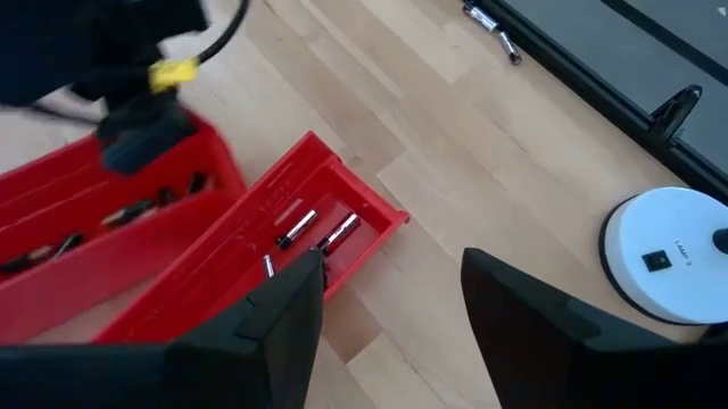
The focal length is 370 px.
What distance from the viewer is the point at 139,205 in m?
0.38

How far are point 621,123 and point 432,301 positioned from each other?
0.29 meters

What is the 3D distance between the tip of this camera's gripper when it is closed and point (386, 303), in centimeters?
25.5

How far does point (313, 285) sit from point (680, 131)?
458 millimetres

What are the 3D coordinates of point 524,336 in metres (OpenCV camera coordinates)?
(0.033, 0.027, 0.074)

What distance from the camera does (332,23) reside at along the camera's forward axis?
0.46 m

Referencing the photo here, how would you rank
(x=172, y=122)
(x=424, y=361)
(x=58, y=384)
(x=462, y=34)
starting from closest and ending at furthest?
(x=58, y=384) < (x=172, y=122) < (x=424, y=361) < (x=462, y=34)

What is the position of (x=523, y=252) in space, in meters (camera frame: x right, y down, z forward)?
(0.160, 0.050, 0.365)

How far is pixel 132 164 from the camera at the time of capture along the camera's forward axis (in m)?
0.23

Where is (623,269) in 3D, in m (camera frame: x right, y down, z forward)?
(0.240, 0.062, 0.336)

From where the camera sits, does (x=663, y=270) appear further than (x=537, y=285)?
Yes

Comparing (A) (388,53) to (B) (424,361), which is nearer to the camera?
(B) (424,361)

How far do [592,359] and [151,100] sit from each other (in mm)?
261

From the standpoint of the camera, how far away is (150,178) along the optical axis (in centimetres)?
36.3

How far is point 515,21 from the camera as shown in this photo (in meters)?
0.44

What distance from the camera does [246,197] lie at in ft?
0.94

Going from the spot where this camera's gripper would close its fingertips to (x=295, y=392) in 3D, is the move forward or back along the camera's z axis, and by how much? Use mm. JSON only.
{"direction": "back", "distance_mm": 36}

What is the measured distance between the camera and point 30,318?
0.31m

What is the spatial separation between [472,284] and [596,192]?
1.180 feet

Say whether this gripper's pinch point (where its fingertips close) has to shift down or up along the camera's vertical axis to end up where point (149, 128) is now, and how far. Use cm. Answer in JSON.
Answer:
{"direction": "up", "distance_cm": 6.4}

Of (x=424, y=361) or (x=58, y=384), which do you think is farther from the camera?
(x=424, y=361)

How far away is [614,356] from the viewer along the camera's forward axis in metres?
0.05

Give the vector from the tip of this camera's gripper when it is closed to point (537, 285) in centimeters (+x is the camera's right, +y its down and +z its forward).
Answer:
(2.7, -0.1, -3.0)

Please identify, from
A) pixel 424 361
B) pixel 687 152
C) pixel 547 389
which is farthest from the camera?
pixel 687 152

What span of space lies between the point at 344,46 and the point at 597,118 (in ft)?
1.00

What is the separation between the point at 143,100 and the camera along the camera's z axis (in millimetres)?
235

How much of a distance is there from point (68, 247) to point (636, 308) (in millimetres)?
555
